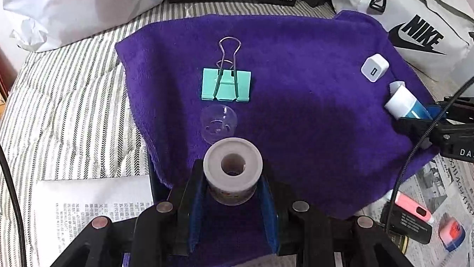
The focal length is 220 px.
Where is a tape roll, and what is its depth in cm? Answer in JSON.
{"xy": [233, 161], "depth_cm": 11.1}
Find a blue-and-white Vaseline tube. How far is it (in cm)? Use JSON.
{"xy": [404, 105], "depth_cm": 18.1}
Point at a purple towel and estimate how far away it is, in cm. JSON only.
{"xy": [314, 116], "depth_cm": 19.3}
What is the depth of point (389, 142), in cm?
18.6
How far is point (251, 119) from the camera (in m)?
0.183
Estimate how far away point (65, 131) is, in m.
0.156
